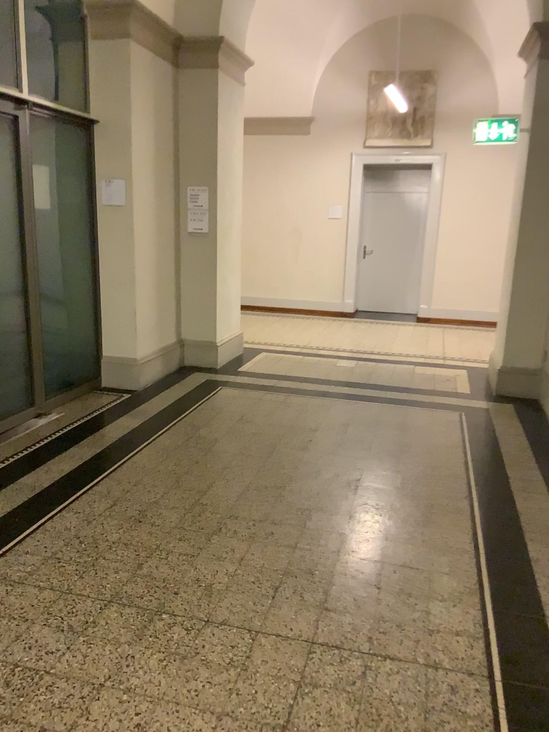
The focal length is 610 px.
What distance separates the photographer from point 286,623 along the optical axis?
7.44ft

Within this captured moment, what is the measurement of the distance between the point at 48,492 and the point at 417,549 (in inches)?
75.9

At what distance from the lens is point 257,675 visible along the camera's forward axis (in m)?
2.01

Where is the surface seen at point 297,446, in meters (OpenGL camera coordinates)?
(0.16, -0.58, -4.02)

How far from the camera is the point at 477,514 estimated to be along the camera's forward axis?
3143 mm

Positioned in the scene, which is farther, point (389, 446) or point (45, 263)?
point (45, 263)

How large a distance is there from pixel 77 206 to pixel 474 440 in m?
3.49

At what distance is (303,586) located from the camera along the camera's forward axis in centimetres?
250

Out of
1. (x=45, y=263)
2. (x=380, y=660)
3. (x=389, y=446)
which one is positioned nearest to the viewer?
(x=380, y=660)

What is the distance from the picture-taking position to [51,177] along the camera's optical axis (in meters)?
4.44

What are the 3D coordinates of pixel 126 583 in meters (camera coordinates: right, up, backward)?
(-0.60, -0.92, -2.47)

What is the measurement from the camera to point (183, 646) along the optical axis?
213 cm

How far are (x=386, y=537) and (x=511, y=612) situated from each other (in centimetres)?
67

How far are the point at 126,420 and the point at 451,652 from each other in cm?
287

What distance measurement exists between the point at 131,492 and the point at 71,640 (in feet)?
3.92

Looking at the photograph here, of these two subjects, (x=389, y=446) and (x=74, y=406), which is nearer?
(x=389, y=446)

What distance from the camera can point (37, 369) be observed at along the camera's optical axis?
4.47 meters

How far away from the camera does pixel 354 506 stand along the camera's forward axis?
3.21 m

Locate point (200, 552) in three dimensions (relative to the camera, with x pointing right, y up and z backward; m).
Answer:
(-0.33, -0.87, -2.73)

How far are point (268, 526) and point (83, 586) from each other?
92 centimetres

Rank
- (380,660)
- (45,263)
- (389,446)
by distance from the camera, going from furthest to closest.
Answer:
(45,263) → (389,446) → (380,660)

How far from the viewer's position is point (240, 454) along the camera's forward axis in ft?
12.6
